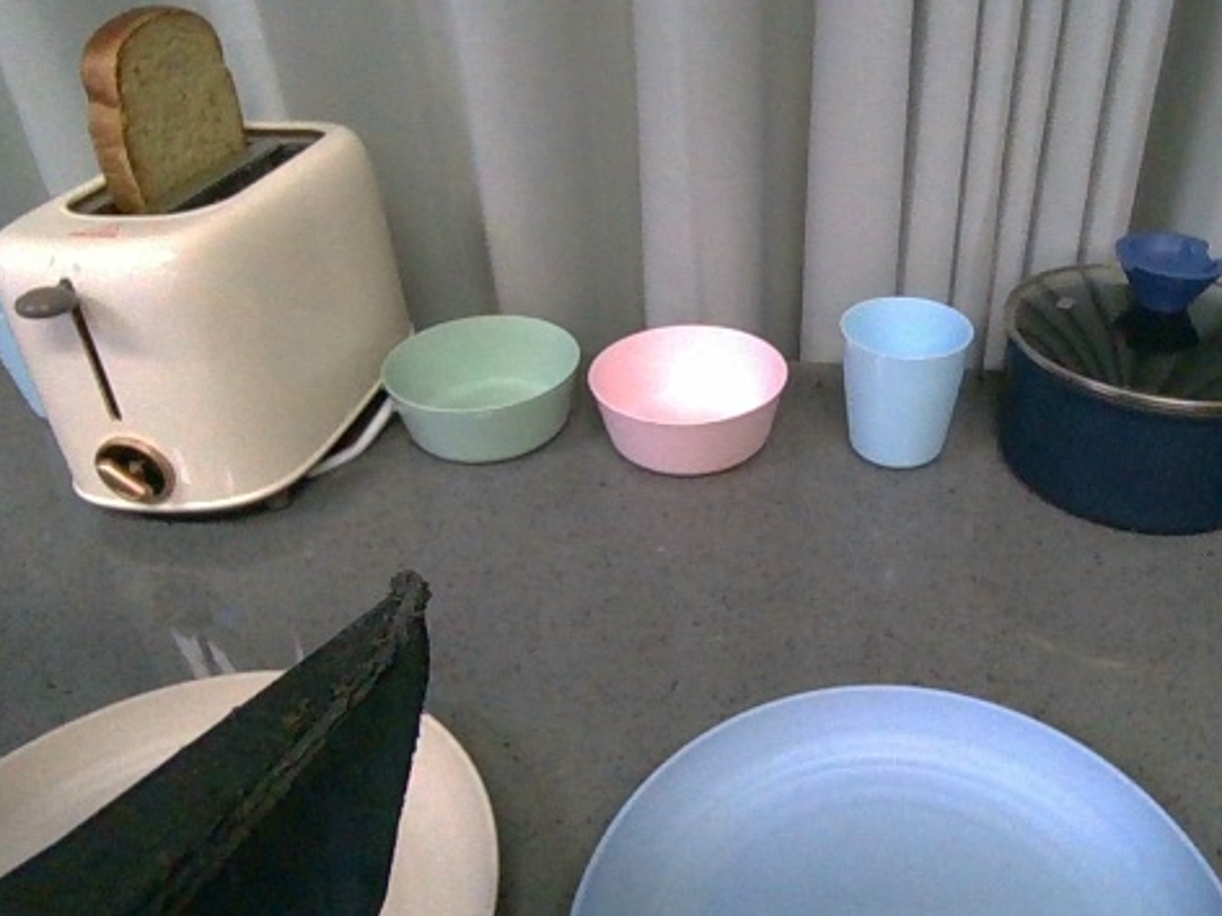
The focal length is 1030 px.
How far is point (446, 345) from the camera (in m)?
0.675
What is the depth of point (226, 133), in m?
0.600
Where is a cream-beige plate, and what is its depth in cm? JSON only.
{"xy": [37, 782], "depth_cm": 38.4}
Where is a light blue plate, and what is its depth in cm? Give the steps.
Pixel: (907, 875)
Edges: (601, 843), (1192, 843)
Apparent size = 1192 - 601 = 591 px
True size ≈ 20.8 cm
Distance from the camera = focal length * true size / apparent size = 1030 * 20.8 / 591 = 36.3 cm
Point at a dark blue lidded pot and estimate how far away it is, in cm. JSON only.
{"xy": [1163, 392], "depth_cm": 52.8}
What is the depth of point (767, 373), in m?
0.639
